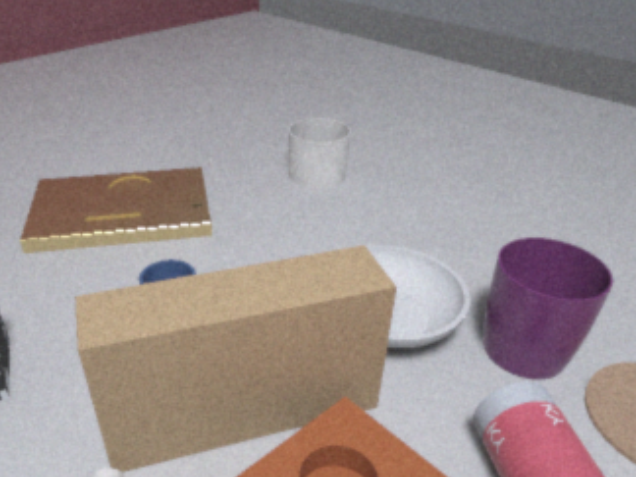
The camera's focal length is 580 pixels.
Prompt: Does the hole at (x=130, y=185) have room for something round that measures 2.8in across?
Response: No

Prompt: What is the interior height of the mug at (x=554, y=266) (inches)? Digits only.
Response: 2.7

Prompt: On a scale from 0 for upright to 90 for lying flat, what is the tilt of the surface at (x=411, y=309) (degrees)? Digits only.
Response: 89

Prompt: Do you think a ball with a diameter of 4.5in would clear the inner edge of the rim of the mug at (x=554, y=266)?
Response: No

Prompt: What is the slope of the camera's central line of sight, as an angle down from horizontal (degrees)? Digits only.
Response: 33

